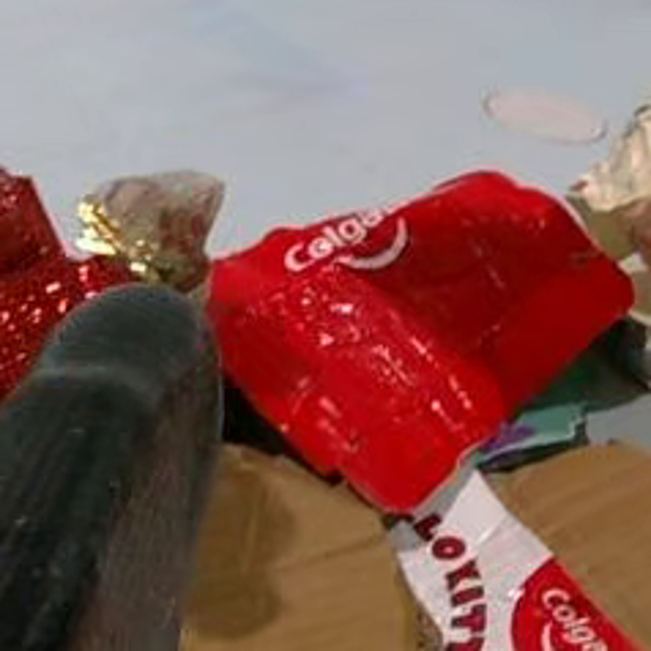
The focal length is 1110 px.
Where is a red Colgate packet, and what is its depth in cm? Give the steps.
Location: (381, 332)
Opposite edges: (329, 222), (509, 413)
Size in the image = √((509 - 329)² + (413 - 222)²) = 262 px
Actual size ≈ 5.9 cm
Distance from the camera = focal length × actual size / size in the image = 1110 × 5.9 / 262 = 25.0 cm
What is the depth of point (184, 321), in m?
0.096
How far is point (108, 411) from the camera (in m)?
0.073
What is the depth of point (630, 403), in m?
0.273
